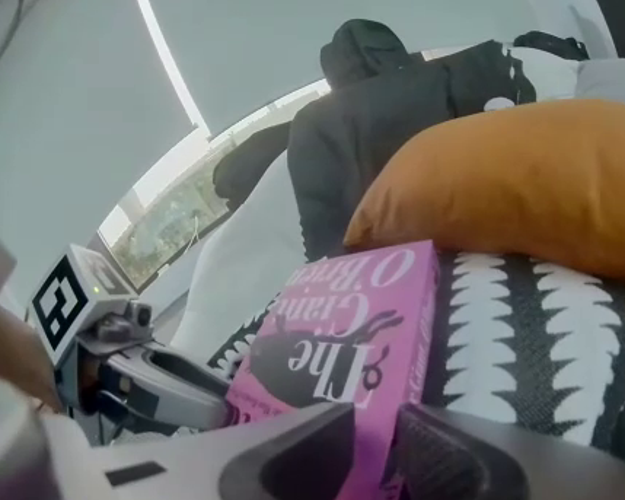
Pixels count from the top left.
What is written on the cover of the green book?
The book is pink, not green; its cover reads "The Giant, O'Brien".
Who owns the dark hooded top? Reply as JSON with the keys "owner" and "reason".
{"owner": null, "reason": "The photo can't show who owns it."}
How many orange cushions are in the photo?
Just one
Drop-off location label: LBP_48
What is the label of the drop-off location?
The drop-off location is labelled LBP_48.
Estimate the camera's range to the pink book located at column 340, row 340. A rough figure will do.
5 in.
